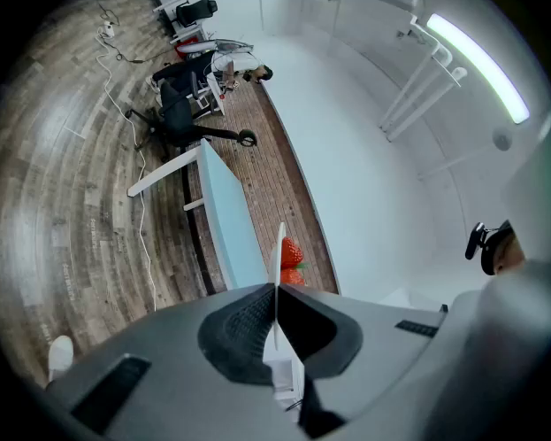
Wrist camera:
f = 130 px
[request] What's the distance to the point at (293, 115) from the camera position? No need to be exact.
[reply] approximately 52 inches
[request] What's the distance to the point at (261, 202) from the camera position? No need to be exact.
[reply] approximately 55 inches
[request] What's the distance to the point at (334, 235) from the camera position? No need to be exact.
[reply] approximately 48 inches
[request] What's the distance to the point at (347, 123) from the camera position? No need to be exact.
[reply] approximately 52 inches
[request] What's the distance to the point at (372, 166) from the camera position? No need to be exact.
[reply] approximately 49 inches
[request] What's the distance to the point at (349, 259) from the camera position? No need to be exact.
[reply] approximately 47 inches
